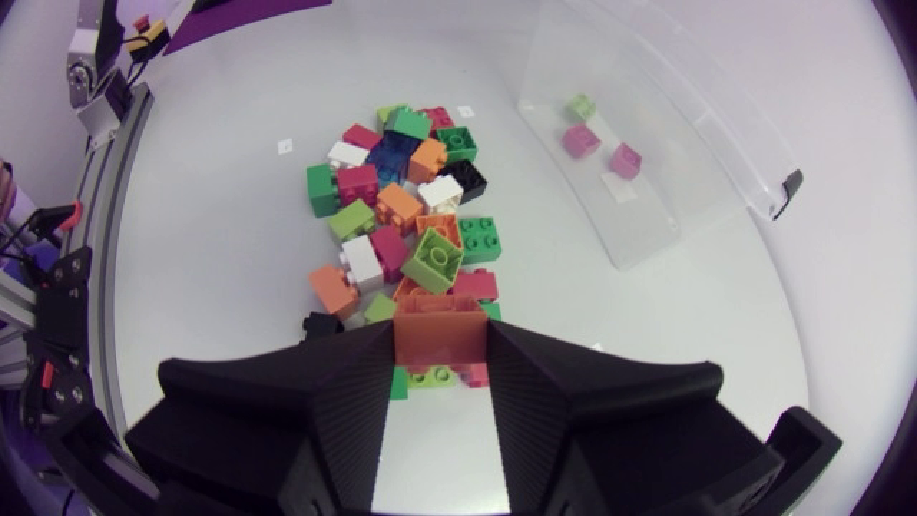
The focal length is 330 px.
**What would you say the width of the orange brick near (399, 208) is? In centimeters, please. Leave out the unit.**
3.5

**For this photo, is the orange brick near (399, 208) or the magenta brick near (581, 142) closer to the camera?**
orange brick

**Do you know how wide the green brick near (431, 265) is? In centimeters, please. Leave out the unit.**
3.3

